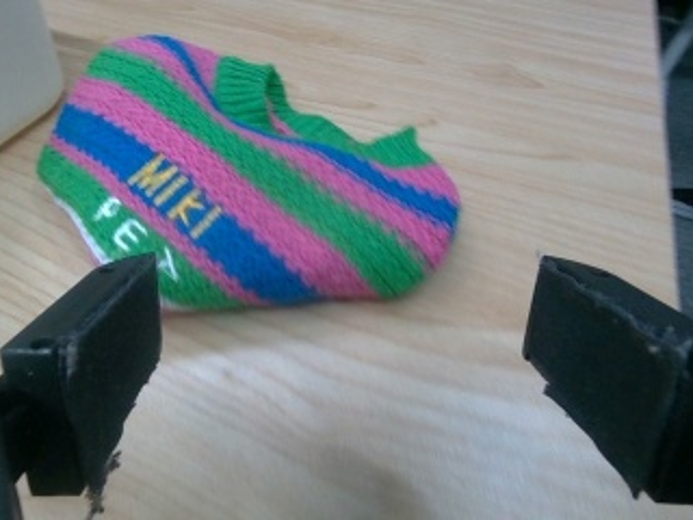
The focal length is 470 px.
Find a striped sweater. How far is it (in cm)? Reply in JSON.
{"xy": [256, 180], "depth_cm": 15.9}
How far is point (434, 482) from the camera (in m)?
0.131
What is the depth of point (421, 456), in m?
0.136
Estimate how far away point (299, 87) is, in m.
0.260
